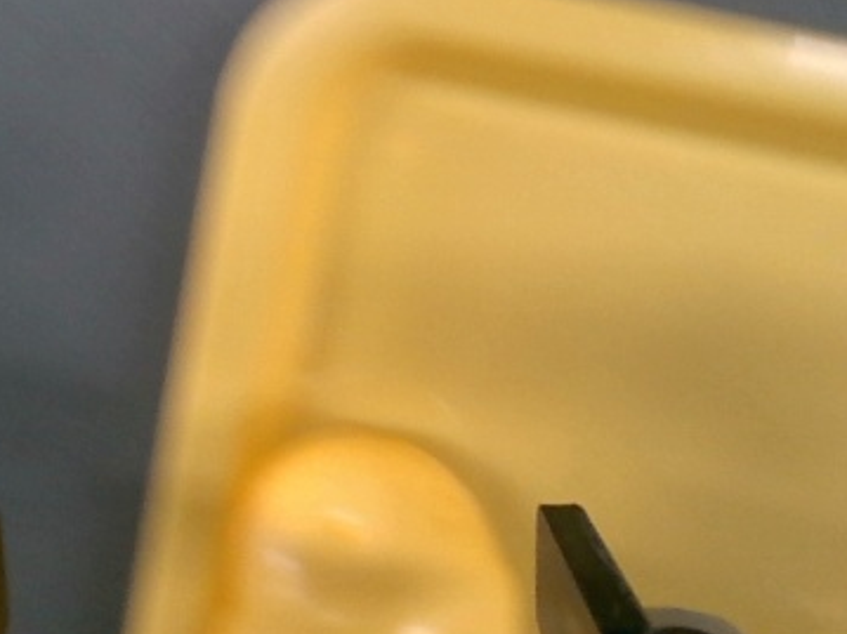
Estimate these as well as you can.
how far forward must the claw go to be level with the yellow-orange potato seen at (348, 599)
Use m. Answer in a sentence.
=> The approach-axis offset between the TCP and the yellow-orange potato seen at (348, 599) is 0.032 metres.
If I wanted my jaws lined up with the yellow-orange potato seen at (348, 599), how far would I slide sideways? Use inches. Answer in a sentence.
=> The lateral shift required before the jaws line up with the yellow-orange potato seen at (348, 599) is 0.6 inches right.
